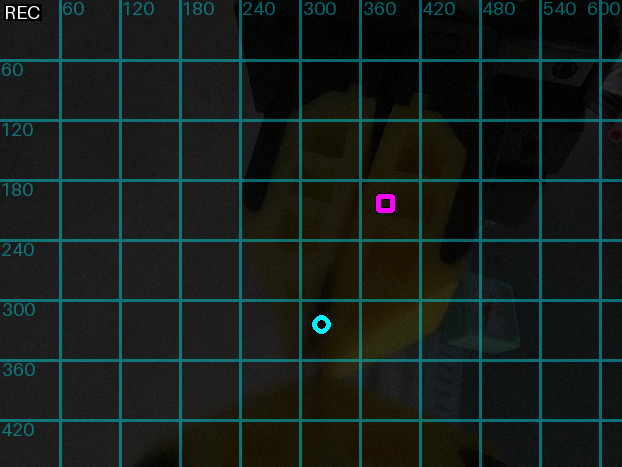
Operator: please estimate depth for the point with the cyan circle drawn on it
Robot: 9.7 centimeters
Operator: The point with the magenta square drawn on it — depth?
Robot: 9.8 centimeters
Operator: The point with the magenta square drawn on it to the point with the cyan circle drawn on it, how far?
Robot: 3.0 centimeters
